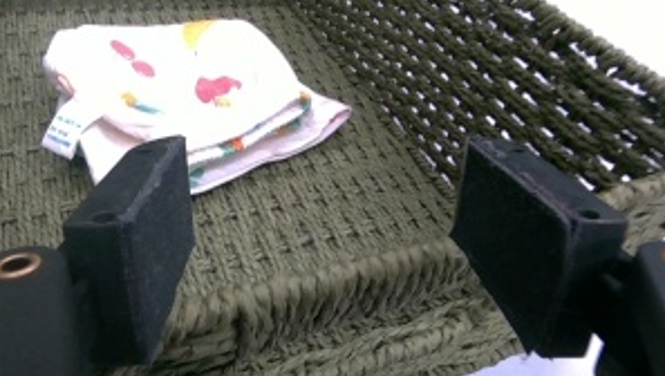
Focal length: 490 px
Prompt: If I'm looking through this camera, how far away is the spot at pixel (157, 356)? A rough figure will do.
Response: 8 cm

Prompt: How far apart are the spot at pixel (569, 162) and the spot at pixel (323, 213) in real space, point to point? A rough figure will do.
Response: 12 cm

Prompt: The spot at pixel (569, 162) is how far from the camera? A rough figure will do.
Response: 22 cm

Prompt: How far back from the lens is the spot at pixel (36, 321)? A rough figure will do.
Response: 6 cm

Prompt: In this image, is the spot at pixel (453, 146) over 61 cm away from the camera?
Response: no

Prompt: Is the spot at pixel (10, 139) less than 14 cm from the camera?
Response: no

